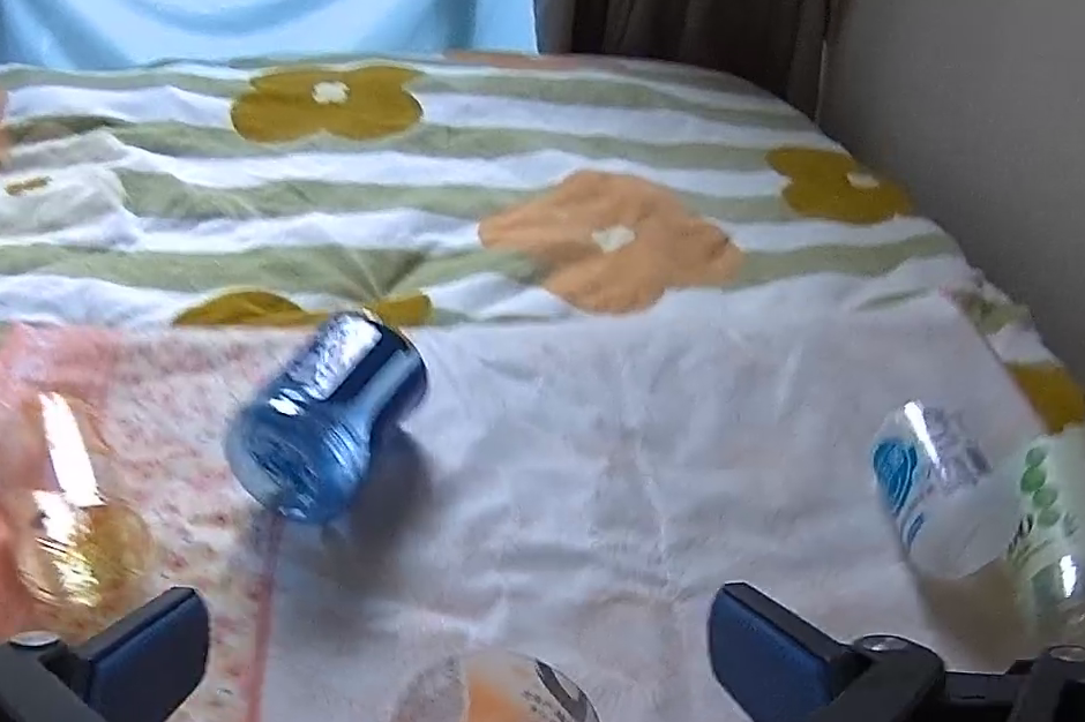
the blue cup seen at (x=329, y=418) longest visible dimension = 0.100 metres
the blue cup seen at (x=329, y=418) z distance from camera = 0.356 metres
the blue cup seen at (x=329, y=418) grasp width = 0.056 metres
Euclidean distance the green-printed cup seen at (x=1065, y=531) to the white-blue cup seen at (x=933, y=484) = 0.072 metres
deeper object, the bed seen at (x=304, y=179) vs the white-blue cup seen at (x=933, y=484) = The bed
